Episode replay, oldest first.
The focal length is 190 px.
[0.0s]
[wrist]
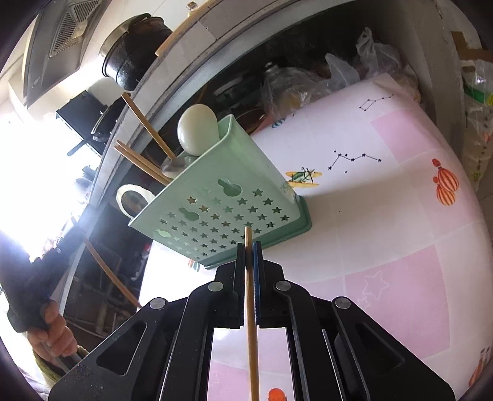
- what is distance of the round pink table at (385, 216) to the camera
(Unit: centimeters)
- 15.5 centimetres
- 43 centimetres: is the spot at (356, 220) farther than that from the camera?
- No
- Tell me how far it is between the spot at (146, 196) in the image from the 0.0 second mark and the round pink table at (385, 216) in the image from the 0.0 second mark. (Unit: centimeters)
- 29.6 centimetres
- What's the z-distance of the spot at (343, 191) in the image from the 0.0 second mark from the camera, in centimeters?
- 20.7 centimetres
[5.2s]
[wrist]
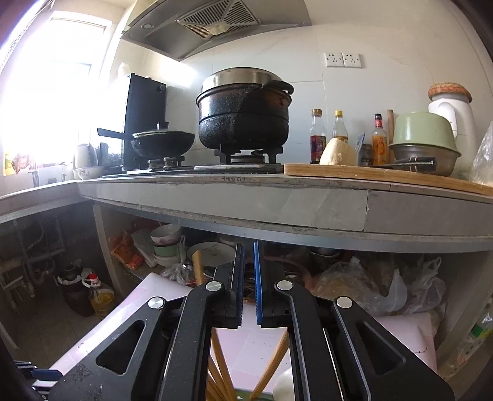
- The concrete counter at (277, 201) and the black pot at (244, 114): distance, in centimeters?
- 26.2 centimetres
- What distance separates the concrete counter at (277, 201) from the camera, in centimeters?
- 26.3 centimetres
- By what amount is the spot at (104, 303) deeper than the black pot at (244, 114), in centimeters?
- 18.5 centimetres
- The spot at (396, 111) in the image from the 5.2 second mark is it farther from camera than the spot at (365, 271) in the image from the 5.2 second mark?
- Yes
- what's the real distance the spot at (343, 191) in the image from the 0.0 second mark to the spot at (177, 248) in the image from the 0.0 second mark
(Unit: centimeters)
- 22.8 centimetres
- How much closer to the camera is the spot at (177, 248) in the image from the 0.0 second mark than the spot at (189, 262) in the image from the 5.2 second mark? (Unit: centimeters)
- 41.3 centimetres
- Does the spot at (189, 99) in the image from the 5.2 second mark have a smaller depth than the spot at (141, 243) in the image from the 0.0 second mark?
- Yes
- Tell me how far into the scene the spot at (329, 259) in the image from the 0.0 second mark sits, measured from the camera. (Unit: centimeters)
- 17.5 centimetres
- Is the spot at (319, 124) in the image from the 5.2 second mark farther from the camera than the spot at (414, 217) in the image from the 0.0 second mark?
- Yes
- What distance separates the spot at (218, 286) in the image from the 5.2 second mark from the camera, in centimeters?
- 7.7 centimetres
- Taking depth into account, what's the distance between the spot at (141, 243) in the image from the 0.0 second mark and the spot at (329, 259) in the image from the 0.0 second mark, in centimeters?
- 139.1 centimetres
